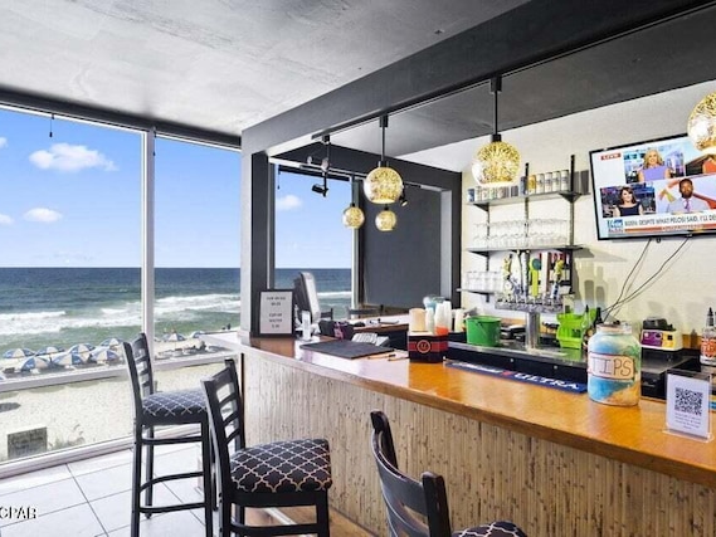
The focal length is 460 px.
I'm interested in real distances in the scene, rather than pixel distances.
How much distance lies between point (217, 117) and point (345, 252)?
2.66 meters

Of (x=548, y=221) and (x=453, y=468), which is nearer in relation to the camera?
(x=453, y=468)

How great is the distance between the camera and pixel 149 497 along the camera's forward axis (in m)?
2.70

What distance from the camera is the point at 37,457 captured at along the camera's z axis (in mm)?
3455

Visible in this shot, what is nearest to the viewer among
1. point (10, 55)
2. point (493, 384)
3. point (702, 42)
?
point (493, 384)

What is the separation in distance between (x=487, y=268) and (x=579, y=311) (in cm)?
99

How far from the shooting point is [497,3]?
2090 millimetres

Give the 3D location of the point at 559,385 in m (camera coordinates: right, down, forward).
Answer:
(0.76, 0.44, 1.76)

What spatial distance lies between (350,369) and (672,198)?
2.59 meters

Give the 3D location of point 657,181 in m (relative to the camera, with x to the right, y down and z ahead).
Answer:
(2.05, -0.59, 3.19)

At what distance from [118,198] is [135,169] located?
266 inches

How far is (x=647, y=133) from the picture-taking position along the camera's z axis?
11.5ft

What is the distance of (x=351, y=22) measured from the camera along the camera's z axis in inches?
89.5

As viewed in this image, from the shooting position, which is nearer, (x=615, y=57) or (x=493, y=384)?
(x=493, y=384)

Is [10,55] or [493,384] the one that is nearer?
[493,384]

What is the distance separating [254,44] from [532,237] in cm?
274

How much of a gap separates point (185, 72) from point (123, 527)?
2.78 meters

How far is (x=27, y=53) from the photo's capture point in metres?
2.66

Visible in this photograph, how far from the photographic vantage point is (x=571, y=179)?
3925 mm

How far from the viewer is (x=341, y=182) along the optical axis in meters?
5.83

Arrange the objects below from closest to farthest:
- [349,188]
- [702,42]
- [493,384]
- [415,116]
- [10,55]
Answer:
[493,384] → [702,42] → [10,55] → [415,116] → [349,188]

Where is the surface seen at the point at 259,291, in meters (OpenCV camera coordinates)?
(-0.71, 0.16, 3.34)

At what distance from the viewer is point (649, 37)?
2.17m
